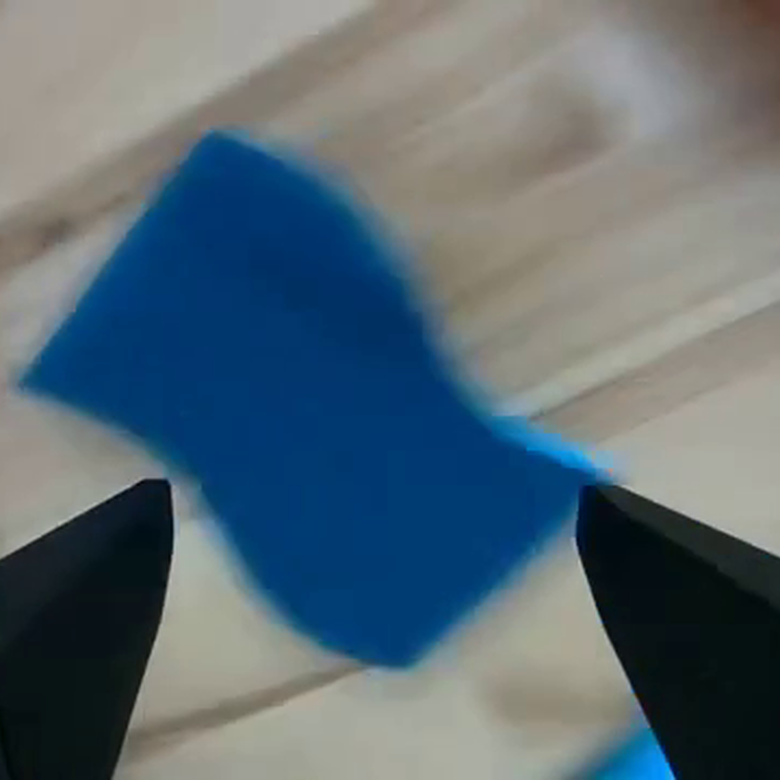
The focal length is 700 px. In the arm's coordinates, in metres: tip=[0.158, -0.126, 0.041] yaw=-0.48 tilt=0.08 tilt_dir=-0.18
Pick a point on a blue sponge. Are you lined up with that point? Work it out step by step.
Blue sponge: pixel (308, 477)
Going straight down, the gripper lands at: (356, 423)
Error right in the picture ≈ -0.011 m
Error up in the picture ≈ -0.012 m
Picture right, in the arm's axes = (cos(yaw), sin(yaw)) = (cos(-0.48), sin(-0.48)) = (0.887, -0.462)
Picture up, in the arm's axes = (-sin(yaw), cos(yaw)) = (0.462, 0.887)
Move = error right · picture right + error up · picture up = -0.011 · (0.887, -0.462) + (-0.012) · (0.462, 0.887) = (-0.015, -0.006) m
Goal = tip + move = (0.158, -0.126) + (-0.015, -0.006) = (0.143, -0.132) m
Length of the move = √((-0.015)² + (-0.006)²) = 0.016 m
Lined up (within 0.02 m)? 0.016 < 0.02, so yes
